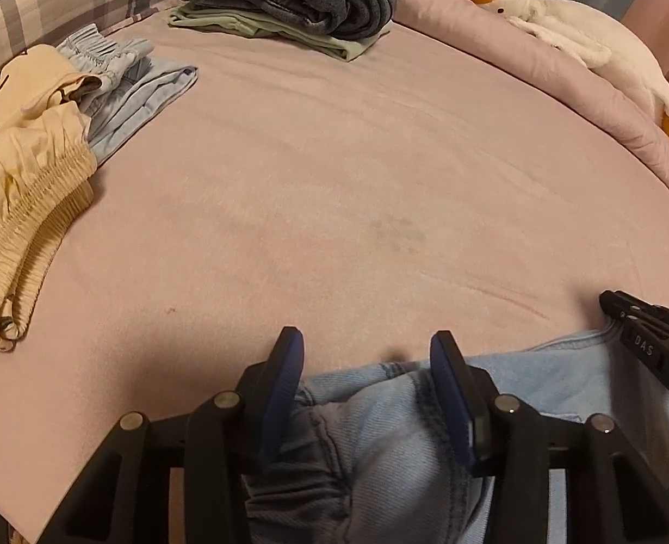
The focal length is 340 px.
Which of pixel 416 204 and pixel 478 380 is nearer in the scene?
pixel 478 380

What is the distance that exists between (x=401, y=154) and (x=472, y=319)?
12.9cm

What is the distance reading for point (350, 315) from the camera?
152 millimetres

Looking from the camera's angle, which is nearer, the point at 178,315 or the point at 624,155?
the point at 178,315

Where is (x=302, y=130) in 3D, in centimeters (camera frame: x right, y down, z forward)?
(-2.4, -9.8, 21.7)

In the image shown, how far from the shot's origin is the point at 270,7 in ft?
0.838

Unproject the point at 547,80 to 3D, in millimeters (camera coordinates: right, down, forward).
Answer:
(352, -322, 408)

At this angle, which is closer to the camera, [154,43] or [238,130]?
[238,130]

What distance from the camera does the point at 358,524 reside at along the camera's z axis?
81 millimetres

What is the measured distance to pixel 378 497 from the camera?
0.085 m

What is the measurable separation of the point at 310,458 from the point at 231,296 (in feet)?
0.255

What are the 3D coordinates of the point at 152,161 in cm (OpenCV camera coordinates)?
(-11.4, -6.5, 17.5)

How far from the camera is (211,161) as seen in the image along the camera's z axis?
0.184 meters

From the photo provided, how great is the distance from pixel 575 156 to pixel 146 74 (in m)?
0.476

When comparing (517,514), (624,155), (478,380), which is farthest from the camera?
(624,155)

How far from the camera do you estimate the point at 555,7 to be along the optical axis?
1.600 ft

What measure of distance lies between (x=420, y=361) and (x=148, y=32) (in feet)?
1.404

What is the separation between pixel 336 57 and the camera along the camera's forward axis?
297mm

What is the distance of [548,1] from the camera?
50.1 centimetres

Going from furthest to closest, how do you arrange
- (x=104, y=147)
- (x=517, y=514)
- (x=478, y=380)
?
(x=104, y=147) → (x=478, y=380) → (x=517, y=514)

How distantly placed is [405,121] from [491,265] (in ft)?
0.472

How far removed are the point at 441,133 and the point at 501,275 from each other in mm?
141

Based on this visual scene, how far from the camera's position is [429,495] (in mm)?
85
